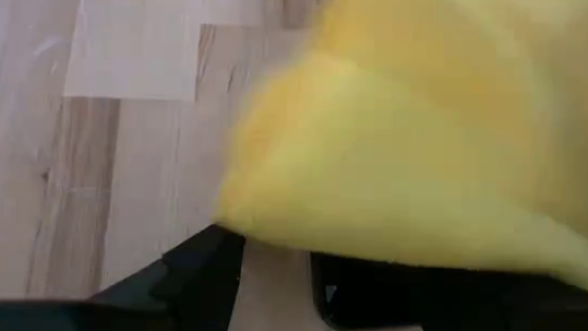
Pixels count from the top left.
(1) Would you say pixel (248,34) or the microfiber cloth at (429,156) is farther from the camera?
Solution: pixel (248,34)
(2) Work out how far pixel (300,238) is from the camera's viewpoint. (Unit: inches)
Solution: 3.3 inches
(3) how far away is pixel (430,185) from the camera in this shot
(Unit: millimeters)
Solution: 81 millimeters
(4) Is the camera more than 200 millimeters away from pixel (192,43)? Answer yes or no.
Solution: no
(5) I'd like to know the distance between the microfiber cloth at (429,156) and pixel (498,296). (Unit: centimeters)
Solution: 3.5 centimeters
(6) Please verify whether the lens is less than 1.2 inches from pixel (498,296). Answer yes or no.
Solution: no
